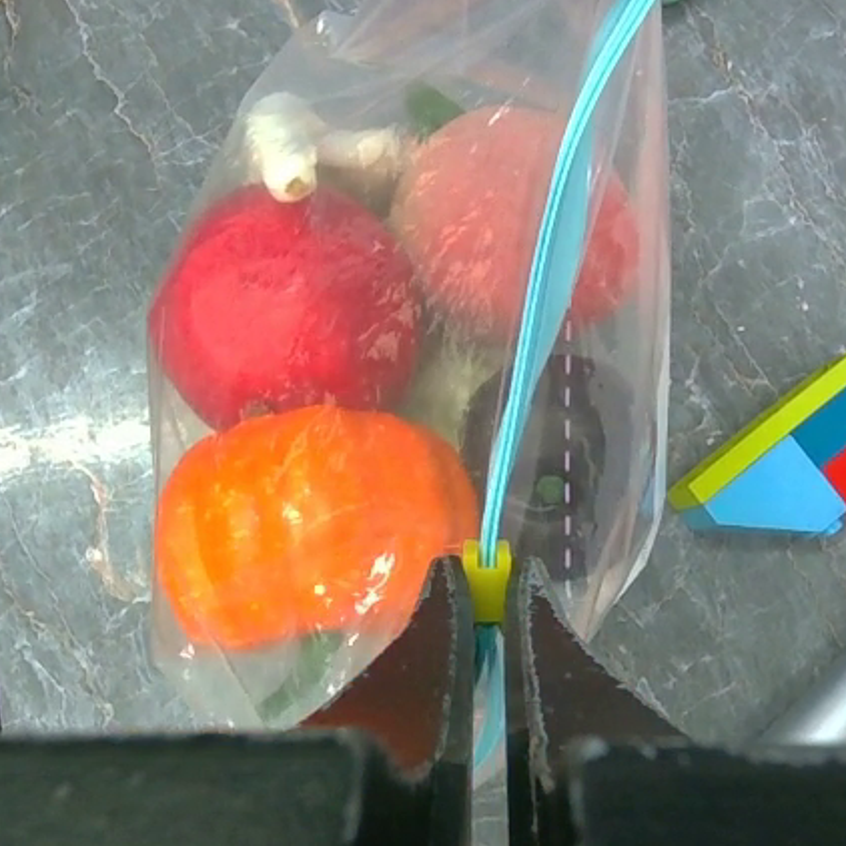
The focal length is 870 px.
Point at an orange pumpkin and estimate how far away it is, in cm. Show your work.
Position in the image: (315, 502)
Endpoints: (305, 408), (324, 630)
Apparent size = sqrt((324 - 305)^2 + (630 - 408)^2) = 223 px
True size: about 5.0 cm
Distance from the camera = focal length * true size / apparent size = 870 * 5.0 / 223 = 19.5 cm
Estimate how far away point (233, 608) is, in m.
0.189
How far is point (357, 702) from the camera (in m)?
0.085
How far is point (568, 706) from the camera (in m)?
0.084
